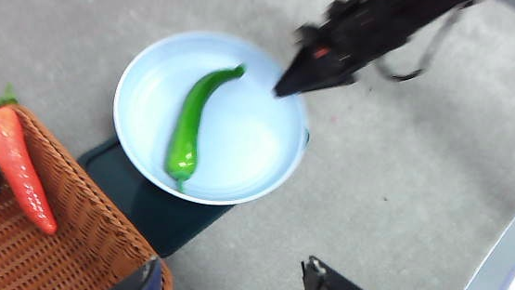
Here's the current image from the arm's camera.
Which direction, right or left, would you tug the wicker basket at x=6, y=279 to get it nearer the middle of the image?
Answer:
Right.
Which direction of camera yaw, left or right, would bring the wicker basket at x=6, y=279 closer to the middle of the image?
Answer:
Left.
